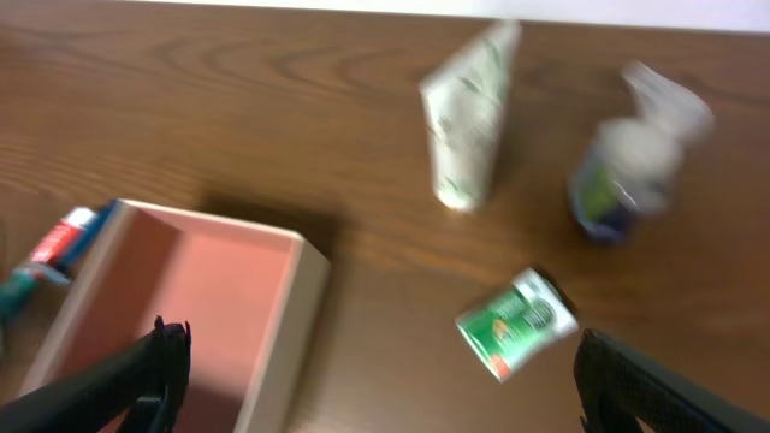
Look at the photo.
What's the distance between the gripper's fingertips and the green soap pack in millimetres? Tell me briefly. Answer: It's 275 mm.
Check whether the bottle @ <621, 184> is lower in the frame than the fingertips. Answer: No.
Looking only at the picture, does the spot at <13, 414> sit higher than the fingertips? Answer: No.
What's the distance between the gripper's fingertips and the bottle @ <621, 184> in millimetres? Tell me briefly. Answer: It's 280 mm.
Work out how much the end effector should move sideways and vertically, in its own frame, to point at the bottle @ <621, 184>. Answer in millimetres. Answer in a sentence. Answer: Move the gripper 183 mm to the right and 31 mm down.
